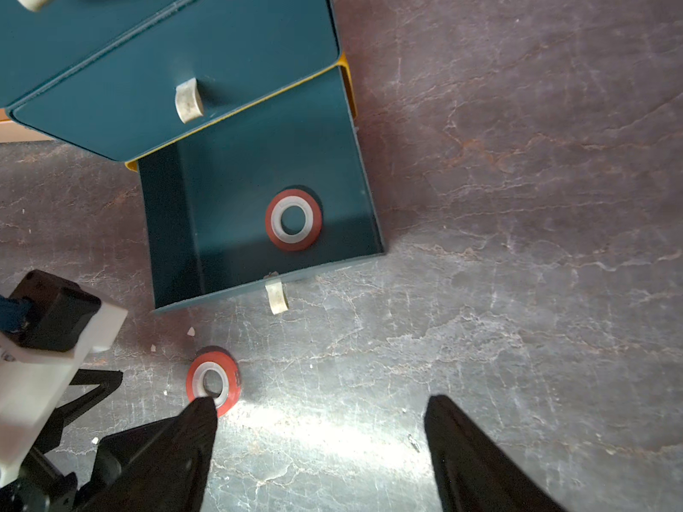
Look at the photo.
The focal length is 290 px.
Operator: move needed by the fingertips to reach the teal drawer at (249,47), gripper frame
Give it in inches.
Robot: Head 2 in left, 4 in up and 5 in forward.
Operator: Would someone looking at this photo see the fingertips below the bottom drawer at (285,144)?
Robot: Yes.
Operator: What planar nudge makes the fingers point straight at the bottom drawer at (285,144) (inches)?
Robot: I'd say 1 in left and 2 in up.
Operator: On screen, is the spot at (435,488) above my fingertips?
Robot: No.
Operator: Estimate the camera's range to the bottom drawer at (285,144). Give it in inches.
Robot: Looks like 11 in.
